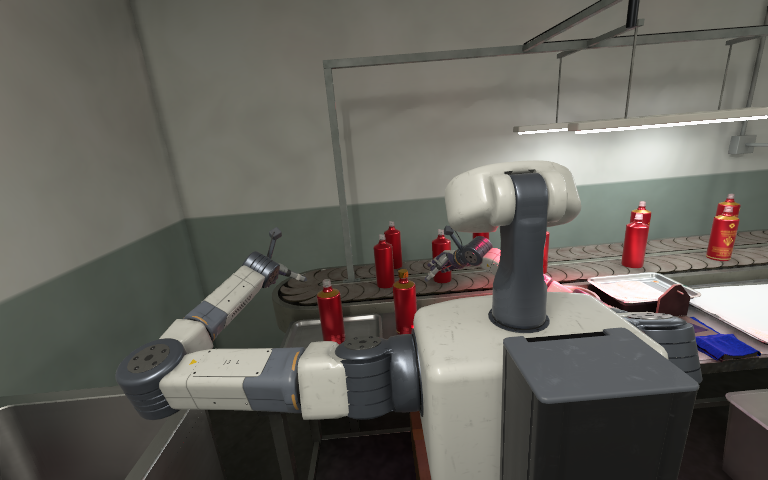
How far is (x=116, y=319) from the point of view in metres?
1.415

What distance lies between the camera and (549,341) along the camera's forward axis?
1.153 feet

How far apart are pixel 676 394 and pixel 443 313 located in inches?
10.95

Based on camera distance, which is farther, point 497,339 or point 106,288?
point 106,288

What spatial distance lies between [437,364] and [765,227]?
2899mm

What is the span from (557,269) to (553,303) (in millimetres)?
1216

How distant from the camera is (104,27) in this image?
148.9 cm

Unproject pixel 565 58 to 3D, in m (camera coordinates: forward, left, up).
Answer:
(1.823, -0.955, 0.955)

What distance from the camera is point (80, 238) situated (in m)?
1.277

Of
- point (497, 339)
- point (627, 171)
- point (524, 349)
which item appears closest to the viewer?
point (524, 349)

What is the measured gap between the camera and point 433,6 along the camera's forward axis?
1728 millimetres

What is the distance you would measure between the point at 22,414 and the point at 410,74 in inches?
75.66

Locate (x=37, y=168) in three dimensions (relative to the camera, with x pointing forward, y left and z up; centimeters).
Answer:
(113.6, 113.5, 23.4)

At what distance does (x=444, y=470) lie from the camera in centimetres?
43.7

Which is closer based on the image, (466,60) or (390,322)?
(390,322)

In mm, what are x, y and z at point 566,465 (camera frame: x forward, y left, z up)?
(301, -159, -196)

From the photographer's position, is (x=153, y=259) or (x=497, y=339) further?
(x=153, y=259)

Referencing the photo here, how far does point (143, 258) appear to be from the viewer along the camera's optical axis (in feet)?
5.278

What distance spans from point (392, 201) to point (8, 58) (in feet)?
5.136

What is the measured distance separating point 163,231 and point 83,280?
0.539m

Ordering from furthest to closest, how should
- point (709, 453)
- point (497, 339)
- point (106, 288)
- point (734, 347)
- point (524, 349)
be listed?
point (709, 453)
point (106, 288)
point (734, 347)
point (497, 339)
point (524, 349)

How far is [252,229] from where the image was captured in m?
2.017

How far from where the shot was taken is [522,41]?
5.876ft
